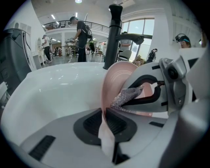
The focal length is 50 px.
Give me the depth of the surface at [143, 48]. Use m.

Looks like 2.57 meters.

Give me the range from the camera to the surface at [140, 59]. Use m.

2.65 meters.

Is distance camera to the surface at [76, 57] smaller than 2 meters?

nope

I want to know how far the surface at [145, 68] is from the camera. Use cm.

The depth is 8 centimeters.

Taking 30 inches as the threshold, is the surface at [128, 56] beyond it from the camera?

yep

